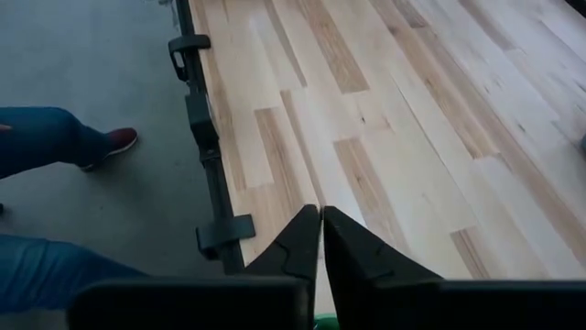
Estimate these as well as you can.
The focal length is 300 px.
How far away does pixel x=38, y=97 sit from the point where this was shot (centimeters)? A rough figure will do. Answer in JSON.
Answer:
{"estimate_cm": 139}
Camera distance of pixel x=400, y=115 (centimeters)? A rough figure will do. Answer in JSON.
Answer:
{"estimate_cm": 42}
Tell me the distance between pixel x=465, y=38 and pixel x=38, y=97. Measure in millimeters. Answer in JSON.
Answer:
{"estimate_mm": 1749}
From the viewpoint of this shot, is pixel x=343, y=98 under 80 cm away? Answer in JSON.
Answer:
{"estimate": true}
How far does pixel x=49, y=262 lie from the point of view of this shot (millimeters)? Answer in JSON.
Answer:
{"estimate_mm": 623}
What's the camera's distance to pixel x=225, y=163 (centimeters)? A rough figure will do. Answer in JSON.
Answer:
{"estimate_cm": 36}
